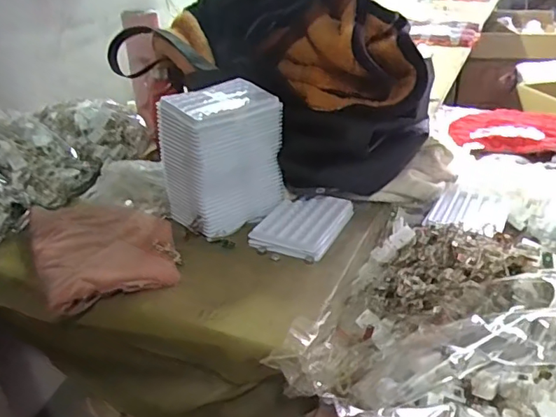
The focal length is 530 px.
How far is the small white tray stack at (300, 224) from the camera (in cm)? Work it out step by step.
Edge pixels: (248, 243), (352, 204)
True size: about 14.0 cm
Apparent size = sqrt((352 - 248)^2 + (243 - 204)^2) = 111 px
Distance = focal length * true size / apparent size = 530 * 14.0 / 111 = 66.8 cm
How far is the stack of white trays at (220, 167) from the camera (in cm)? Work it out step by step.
Edge pixels: (223, 82), (223, 238)
True size: about 19.6 cm
Apparent size = 238 - 82 = 156 px
Distance = focal length * true size / apparent size = 530 * 19.6 / 156 = 66.6 cm
